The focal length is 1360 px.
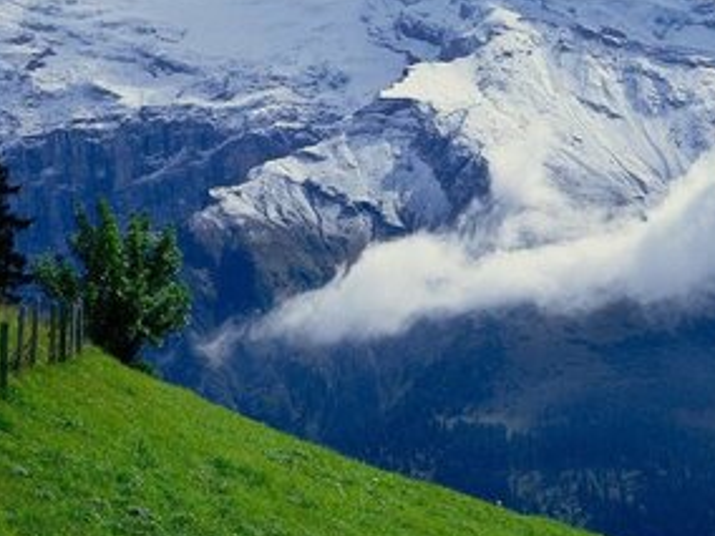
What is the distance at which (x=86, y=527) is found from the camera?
33699 mm

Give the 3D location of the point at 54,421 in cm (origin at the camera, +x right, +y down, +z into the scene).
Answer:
(-938, 475, 4177)

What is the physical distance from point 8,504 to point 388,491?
68.0 ft

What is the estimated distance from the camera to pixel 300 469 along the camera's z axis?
49952 mm

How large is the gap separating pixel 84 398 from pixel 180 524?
438 inches

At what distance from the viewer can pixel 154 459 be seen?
41.6 m

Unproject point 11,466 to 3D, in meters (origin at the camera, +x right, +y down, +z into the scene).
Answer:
(-9.35, 5.38, 36.41)

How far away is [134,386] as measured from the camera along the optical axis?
5260 cm

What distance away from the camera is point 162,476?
40.1 metres

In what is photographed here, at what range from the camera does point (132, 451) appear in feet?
137

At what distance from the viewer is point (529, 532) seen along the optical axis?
53134mm

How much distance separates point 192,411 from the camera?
54209 mm

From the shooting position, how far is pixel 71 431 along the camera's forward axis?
4139 centimetres

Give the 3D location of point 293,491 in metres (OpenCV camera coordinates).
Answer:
(-2.09, 7.27, 44.13)

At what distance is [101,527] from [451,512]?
2046cm
